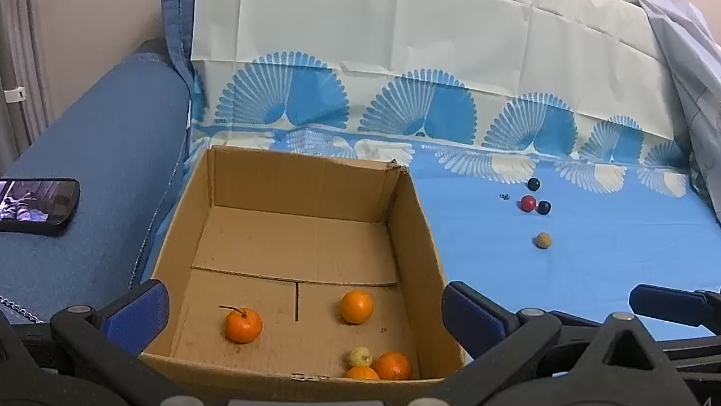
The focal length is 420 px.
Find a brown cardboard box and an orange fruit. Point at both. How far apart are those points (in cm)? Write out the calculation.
Brown cardboard box: pixel (277, 234), depth ≈ 58.1 cm
Orange fruit: pixel (355, 306), depth ≈ 45.4 cm
Gap across the image ≈ 11.6 cm
Depth gap = 58.1 - 45.4 = 12.7 cm
Total distance = √(gap across the image² + depth gap²) = √(11.6² + 12.7²) = 17.2 cm
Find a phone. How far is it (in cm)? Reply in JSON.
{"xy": [29, 206], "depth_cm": 34.8}
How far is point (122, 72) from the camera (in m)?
0.711
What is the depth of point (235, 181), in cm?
59.3
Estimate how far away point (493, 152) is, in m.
0.895
